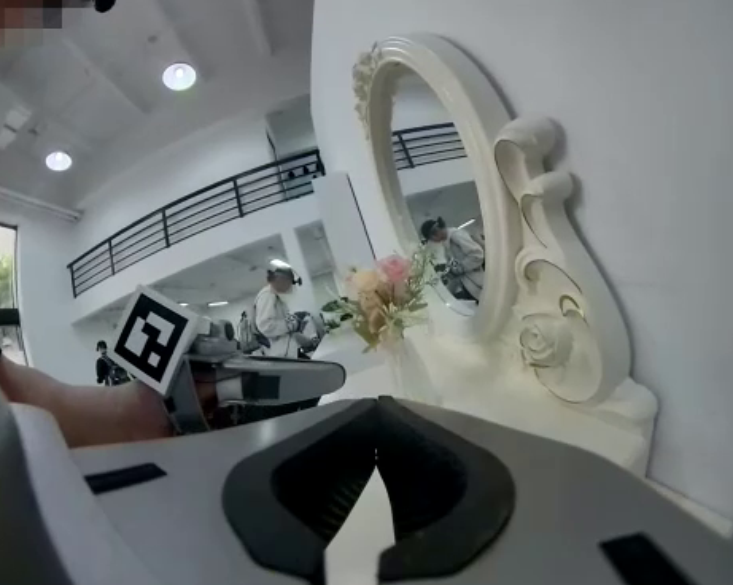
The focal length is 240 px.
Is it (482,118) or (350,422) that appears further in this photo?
(482,118)

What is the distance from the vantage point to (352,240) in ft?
4.977

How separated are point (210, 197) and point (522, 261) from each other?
4580mm

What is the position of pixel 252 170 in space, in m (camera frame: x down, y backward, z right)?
(-2.033, -3.585, -1.956)

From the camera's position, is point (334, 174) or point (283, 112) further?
point (283, 112)

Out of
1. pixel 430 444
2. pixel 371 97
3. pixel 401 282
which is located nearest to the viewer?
pixel 430 444

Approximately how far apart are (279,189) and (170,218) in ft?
6.617

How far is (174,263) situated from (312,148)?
9.912 ft

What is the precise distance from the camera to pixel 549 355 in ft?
0.729

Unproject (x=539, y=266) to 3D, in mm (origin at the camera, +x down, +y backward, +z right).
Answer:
(-26, -218, 183)

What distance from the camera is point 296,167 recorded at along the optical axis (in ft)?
12.170

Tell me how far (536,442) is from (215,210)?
4.507m

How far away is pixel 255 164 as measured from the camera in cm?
362.7

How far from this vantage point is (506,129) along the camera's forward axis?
0.610ft

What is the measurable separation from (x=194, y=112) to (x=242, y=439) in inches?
220.03

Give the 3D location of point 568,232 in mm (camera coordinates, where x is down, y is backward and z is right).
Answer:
(-58, -190, 200)

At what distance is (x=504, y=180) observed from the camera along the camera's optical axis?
0.219 meters

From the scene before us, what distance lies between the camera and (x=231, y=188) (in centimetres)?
354.1

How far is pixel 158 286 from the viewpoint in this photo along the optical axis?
3554 millimetres

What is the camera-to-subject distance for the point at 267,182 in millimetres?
3624

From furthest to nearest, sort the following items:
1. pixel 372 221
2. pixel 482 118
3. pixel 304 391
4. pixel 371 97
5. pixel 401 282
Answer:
pixel 372 221 > pixel 371 97 > pixel 401 282 > pixel 482 118 > pixel 304 391

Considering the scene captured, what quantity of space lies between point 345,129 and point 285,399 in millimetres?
1354

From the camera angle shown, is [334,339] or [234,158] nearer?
[334,339]
